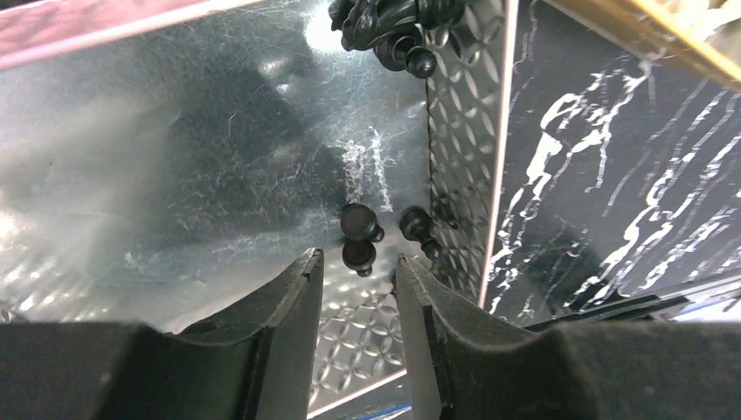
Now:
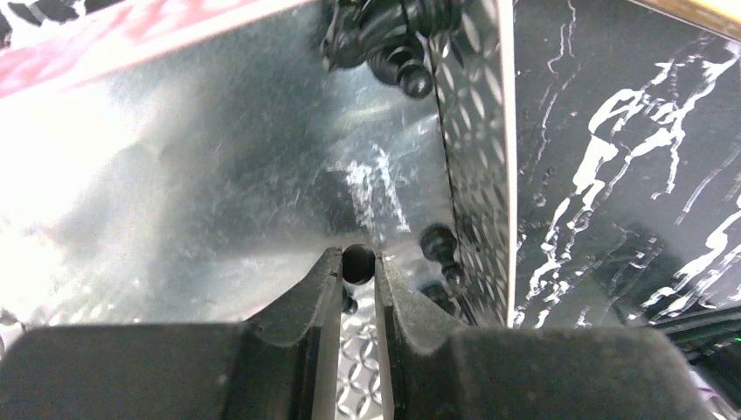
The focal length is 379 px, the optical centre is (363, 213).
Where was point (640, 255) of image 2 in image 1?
[575, 245]
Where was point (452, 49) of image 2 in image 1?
[449, 39]
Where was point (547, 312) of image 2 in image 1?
[499, 299]
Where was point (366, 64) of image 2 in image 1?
[372, 49]
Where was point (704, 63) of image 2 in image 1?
[625, 76]
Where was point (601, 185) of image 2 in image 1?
[548, 177]
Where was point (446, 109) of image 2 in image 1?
[434, 96]
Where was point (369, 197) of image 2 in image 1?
[360, 175]
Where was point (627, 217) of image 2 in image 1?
[566, 208]
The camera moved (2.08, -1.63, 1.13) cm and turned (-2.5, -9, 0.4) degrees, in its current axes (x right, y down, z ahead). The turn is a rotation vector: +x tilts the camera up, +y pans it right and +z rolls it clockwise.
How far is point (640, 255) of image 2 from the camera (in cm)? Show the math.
Same point in image 1: (575, 245)
Lens distortion: small
With the camera's turn undone = (575, 245) rotated by (2.5, 9, -0.4) degrees = (661, 229)
Shift in y = 229 - 255 = -26 px
Pixels from centre = 229 - 213 = 16 px
Depth = (focal length * move down - pixels from centre * move ahead) / shift = (379 * (-1.63) - 16 * 1.13) / (-26) = (-617.77 - 18.08) / (-26) = -635.85 / (-26) = 24.5 cm
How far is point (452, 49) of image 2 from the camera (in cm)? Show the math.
Same point in image 1: (449, 39)
Lens distortion: small
With the camera's turn undone = (449, 39) rotated by (2.5, 9, -0.4) degrees = (516, 8)
Shift in x = 516 - 452 = 64 px
Pixels from centre = 516 - 363 = 153 px
Depth = (focal length * move right - pixels from centre * move ahead) / shift = (379 * 2.08 - 153 * 1.13) / 64 = (788.32 - 172.89) / 64 = 615.43 / 64 = 9.6 cm
